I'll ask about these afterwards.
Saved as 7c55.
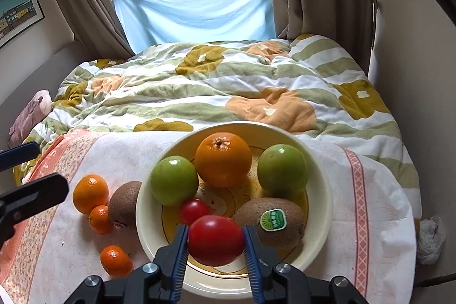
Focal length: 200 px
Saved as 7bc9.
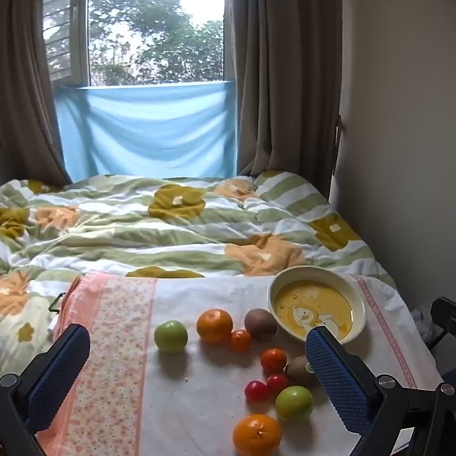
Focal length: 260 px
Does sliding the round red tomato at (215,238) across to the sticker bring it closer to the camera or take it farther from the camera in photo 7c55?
farther

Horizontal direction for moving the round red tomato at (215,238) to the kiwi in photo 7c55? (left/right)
right

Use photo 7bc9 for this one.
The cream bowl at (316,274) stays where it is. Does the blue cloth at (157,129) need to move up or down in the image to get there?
down

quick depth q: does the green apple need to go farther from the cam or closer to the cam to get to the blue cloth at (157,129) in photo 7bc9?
farther

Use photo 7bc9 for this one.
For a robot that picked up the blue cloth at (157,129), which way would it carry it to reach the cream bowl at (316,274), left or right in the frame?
right

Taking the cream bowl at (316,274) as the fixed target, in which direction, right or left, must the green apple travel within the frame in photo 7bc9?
right

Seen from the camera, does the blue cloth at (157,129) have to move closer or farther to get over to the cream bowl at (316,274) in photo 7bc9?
closer

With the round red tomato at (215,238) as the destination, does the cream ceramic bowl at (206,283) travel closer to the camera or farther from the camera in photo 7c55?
closer

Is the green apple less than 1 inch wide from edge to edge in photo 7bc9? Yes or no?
no

